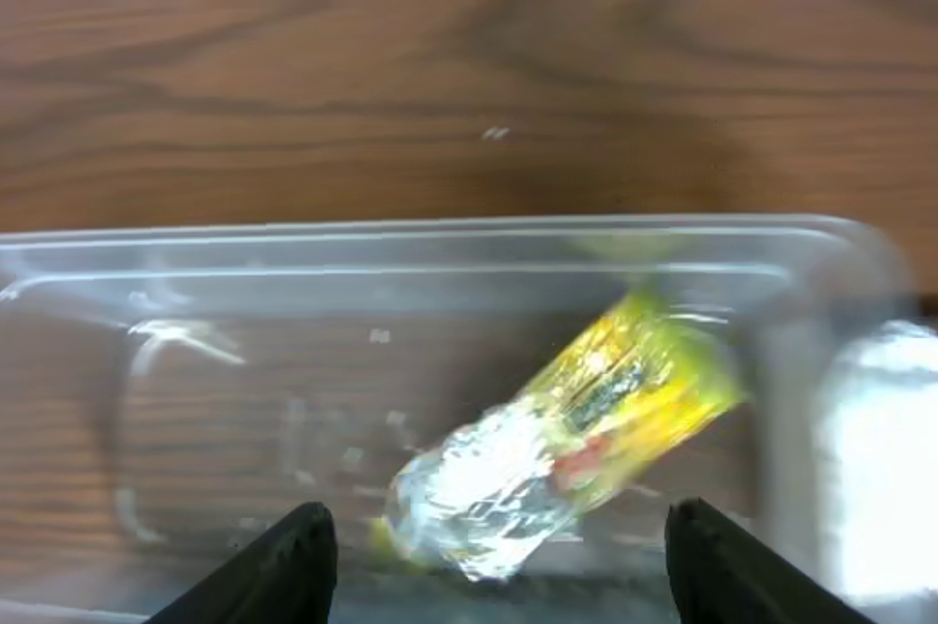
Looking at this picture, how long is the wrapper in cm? 15.6 cm.
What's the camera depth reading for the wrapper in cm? 20.9 cm.
